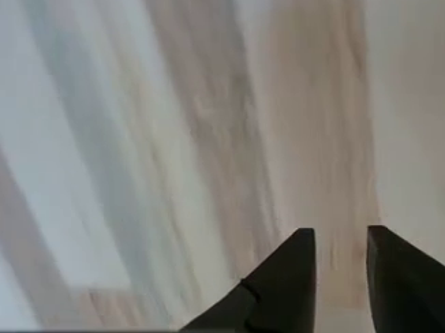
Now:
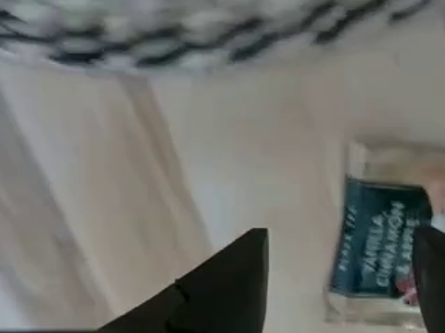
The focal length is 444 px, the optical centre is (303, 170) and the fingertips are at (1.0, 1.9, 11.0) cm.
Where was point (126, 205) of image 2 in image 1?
[304, 56]
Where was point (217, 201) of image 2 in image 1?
[389, 65]
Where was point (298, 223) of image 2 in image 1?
out of view
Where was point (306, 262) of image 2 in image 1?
out of view
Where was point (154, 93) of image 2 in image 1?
out of view
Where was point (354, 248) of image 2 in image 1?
out of view
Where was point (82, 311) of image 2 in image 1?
[239, 147]
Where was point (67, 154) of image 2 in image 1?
out of view
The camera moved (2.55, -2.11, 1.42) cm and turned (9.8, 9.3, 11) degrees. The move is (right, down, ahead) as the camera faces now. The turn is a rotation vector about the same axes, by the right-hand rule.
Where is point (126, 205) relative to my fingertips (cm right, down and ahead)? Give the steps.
In image 1: (304, 56)
Lens distortion: small
Without the rotation = (304, 56) rotated by (-9.8, -9.3, -11) degrees = (218, 142)
Shift in x = 218 - 126 = 92 px
Pixels from centre = 218 - 303 = -85 px
Depth = (focal length * move right - pixels from centre * move ahead) / shift = (444 * 2.55 - (-85) * 1.42) / 92 = (1132.2 - (-120.7)) / 92 = 1252.9 / 92 = 13.6 cm
Right of the camera = (x - centre x) * depth / focal length = (126 - 303) * 13.6 / 444 = -5.4 cm
Down from the camera = (y - centre y) * depth / focal length = (205 - 170) * 13.6 / 444 = 1.1 cm
Offset = (right, down, depth) - fingertips = (-5.4, 1.1, 13.6) - (1.0, 1.9, 11.0) = (-6.4, -0.8, 2.6) cm
Between the fingers? no
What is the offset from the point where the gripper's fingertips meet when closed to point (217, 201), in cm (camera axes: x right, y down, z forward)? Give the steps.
In image 1: (389, 65)
Lens distortion: small
Without the rotation = (389, 65) rotated by (-9.8, -9.3, -11) degrees = (301, 136)
Shift in x = 301 - 217 = 84 px
Pixels from centre = 301 - 303 = -2 px
Depth = (focal length * move right - pixels from centre * move ahead) / shift = (444 * 2.55 - (-2) * 1.42) / 84 = (1132.2 - (-2.84)) / 84 = 1135.04 / 84 = 13.5 cm
Right of the camera = (x - centre x) * depth / focal length = (217 - 303) * 13.5 / 444 = -2.6 cm
Down from the camera = (y - centre y) * depth / focal length = (201 - 170) * 13.5 / 444 = 0.9 cm
Offset = (right, down, depth) - fingertips = (-2.6, 0.9, 13.5) - (1.0, 1.9, 11.0) = (-3.6, -1.0, 2.5) cm
Between the fingers? no
